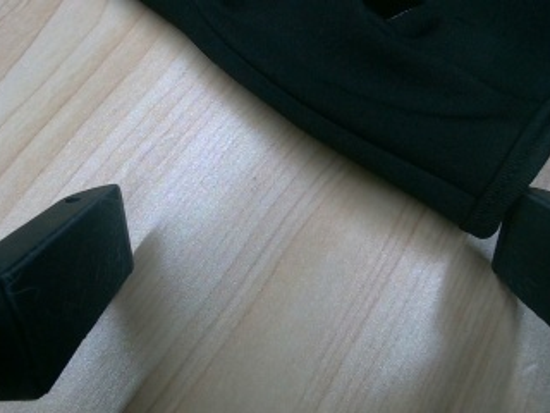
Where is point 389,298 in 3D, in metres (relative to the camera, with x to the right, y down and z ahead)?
(0.028, 0.023, 0.090)

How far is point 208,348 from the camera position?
0.087m

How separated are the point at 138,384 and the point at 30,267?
1.68 inches

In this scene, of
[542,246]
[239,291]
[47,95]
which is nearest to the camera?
[542,246]

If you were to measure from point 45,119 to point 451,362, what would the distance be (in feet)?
0.424

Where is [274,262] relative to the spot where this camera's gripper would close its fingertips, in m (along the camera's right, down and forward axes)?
(-0.014, 0.008, -0.018)

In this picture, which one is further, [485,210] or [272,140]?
[272,140]

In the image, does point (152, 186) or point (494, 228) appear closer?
point (494, 228)

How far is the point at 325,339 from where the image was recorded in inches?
3.42

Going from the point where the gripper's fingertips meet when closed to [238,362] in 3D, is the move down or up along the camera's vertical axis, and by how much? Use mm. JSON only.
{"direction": "down", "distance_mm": 29}

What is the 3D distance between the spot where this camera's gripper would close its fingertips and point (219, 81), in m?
0.055

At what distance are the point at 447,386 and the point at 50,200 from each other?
0.362 feet

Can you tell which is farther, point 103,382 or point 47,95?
point 47,95

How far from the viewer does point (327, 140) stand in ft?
0.324

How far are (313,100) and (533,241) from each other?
0.061 meters

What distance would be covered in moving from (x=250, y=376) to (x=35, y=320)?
0.046 metres

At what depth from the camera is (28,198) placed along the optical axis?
103mm

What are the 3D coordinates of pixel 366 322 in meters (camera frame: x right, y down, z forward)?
(0.022, 0.028, 0.088)

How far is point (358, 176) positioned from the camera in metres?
0.101

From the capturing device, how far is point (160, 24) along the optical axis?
12.8 centimetres

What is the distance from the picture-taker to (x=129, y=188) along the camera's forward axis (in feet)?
0.340

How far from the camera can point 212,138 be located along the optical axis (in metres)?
0.109

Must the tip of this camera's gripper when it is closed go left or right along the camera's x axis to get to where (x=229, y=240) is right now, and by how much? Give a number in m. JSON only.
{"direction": "left", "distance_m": 0.026}

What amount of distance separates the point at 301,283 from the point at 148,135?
6.2cm

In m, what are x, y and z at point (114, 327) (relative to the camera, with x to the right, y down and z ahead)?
(-0.038, 0.029, 0.089)

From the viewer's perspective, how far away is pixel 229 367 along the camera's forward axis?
0.085 m

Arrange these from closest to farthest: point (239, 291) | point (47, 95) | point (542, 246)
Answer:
point (542, 246) < point (239, 291) < point (47, 95)
